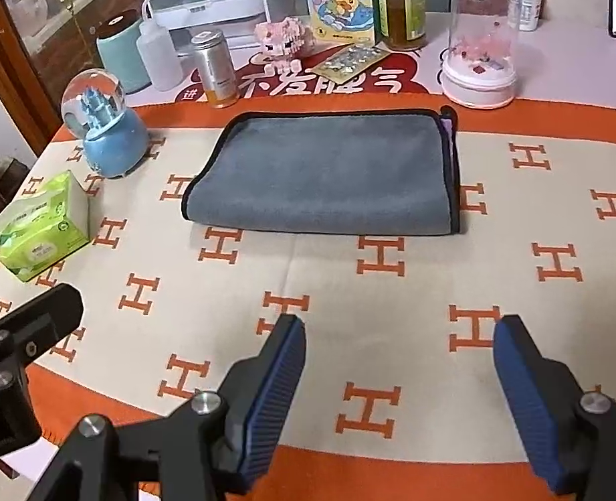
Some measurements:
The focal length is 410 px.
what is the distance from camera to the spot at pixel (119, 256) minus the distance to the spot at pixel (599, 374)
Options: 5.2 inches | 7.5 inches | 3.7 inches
7.5 inches
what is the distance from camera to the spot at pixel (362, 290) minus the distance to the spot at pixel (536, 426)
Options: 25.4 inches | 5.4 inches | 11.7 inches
11.7 inches
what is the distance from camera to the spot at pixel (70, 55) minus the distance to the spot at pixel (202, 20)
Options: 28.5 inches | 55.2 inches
28.5 inches
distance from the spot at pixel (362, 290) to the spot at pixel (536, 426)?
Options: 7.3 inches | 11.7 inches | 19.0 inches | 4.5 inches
11.7 inches
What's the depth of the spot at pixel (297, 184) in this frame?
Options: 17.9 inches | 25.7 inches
17.9 inches
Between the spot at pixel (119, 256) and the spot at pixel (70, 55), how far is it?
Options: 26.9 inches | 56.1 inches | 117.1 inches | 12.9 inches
56.1 inches
